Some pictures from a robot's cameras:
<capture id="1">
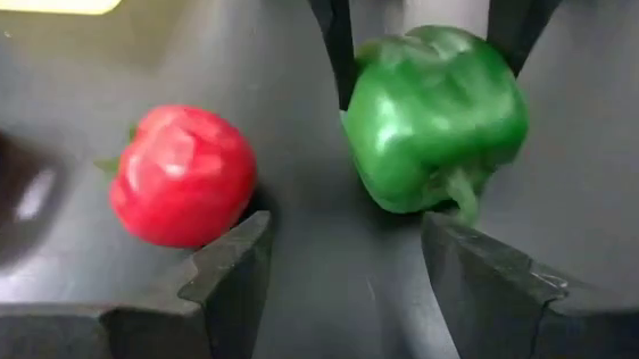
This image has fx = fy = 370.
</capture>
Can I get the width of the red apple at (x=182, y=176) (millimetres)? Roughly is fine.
60 mm
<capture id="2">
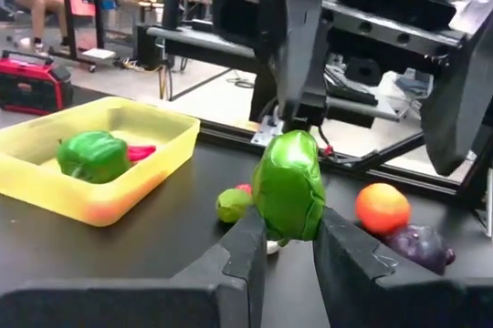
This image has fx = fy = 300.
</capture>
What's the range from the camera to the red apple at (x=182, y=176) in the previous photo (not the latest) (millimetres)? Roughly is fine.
155 mm
